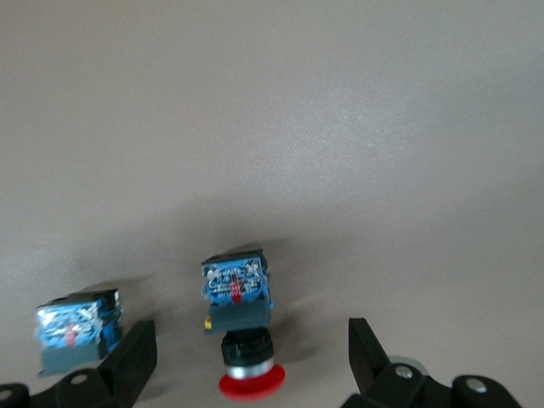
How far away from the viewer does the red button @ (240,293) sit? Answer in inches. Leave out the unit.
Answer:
7.2
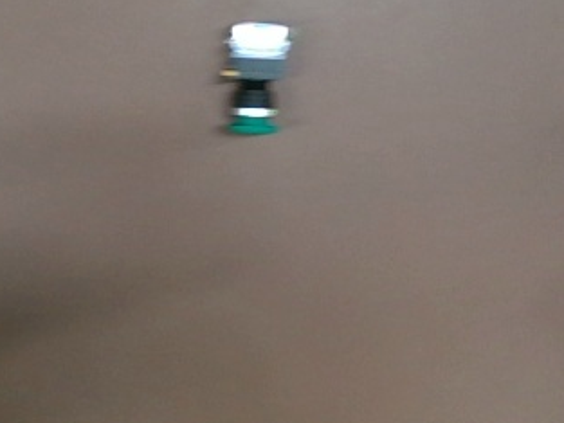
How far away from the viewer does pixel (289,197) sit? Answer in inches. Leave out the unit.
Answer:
21.3
